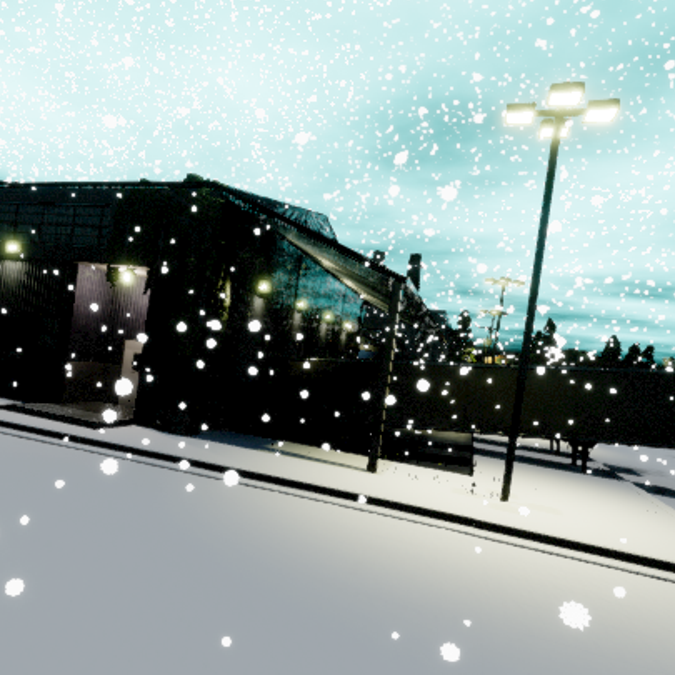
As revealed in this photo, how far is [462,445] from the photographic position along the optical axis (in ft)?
96.0

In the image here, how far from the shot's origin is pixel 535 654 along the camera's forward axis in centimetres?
652

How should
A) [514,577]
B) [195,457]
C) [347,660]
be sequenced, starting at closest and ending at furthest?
[347,660] → [514,577] → [195,457]

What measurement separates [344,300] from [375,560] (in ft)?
86.3

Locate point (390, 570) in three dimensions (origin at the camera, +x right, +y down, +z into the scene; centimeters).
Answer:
(78, 365, 831)

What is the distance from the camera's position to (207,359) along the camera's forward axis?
16.7 metres

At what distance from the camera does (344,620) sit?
20.9 ft

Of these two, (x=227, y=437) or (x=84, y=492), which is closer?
(x=84, y=492)

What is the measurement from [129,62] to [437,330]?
22.3m

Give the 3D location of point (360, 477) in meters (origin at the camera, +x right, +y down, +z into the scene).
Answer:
(0.53, 3.67, 13.90)

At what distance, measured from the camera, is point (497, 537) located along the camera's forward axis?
11.1 meters

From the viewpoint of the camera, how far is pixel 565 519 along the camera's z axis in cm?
1296

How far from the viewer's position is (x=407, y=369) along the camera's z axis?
2294 cm

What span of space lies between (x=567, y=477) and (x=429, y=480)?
732 centimetres

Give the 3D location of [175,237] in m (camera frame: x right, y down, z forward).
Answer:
(-5.25, -3.18, 16.71)

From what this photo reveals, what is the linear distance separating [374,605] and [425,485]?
7.43 m

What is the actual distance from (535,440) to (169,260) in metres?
24.6

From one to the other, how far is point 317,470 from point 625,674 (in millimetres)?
8333

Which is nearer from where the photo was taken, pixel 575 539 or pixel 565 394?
pixel 575 539

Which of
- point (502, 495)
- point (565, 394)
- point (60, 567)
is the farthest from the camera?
point (565, 394)

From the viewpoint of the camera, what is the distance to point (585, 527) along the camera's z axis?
12.4 meters

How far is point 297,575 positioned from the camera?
7.46 metres

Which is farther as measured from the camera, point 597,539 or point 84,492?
point 597,539
